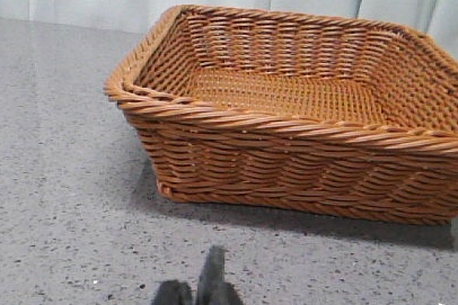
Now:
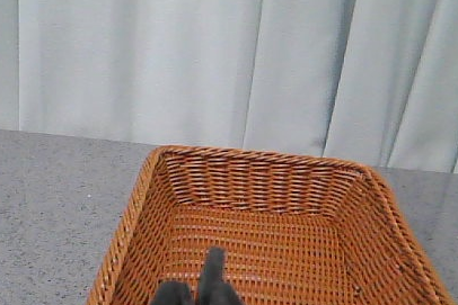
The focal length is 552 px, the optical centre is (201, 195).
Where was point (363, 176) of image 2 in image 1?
[401, 33]
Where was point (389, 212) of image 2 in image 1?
[433, 51]
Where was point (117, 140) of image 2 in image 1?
[133, 32]
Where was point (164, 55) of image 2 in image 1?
out of view
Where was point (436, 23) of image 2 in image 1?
out of view
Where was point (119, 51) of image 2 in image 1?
out of view
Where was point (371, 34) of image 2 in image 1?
out of view
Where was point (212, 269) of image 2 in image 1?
on the gripper
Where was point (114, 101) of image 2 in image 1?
out of view
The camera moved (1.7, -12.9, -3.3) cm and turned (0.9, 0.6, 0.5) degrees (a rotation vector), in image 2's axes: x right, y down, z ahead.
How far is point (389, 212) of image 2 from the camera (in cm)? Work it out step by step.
In image 1: (433, 51)
Lens distortion: small
Without the rotation = (433, 51) rotated by (-0.9, -0.6, -0.5) degrees = (424, 59)
Disparity in y = 59 - 212 = -153 px
Pixels from centre = 59 - 195 = -136 px
Depth = (focal length * move down - pixels from centre * move ahead) / disparity = (552 * (-12.9) - (-136) * (-3.3)) / (-153) = (-7120.8 - 448.8) / (-153) = -7569.6 / (-153) = 49.5 cm
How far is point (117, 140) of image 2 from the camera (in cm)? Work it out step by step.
In image 1: (133, 32)
Lens distortion: small
Without the rotation = (133, 32) rotated by (-0.9, -0.6, -0.5) degrees = (126, 42)
Disparity in y = 42 - 140 = -98 px
Pixels from centre = 42 - 195 = -153 px
Depth = (focal length * move down - pixels from centre * move ahead) / disparity = (552 * (-12.9) - (-153) * (-3.3)) / (-98) = (-7120.8 - 504.9) / (-98) = -7625.7 / (-98) = 77.8 cm
